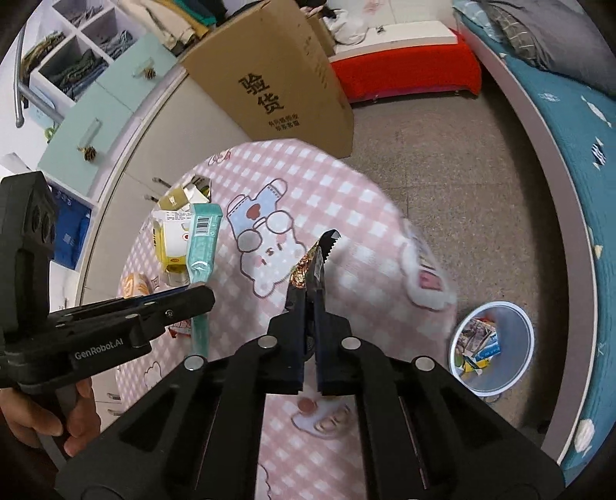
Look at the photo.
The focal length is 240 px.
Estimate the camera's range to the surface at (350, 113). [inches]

46.3in or so.

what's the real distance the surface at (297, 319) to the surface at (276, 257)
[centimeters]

Roughly 13.2cm in a straight line.

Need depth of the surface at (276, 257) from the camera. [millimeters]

About 225mm.

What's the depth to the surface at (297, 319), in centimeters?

Roughly 9.6cm.

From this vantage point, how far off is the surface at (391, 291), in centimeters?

Its depth is about 16.6cm.

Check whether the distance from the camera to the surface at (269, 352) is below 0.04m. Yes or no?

No

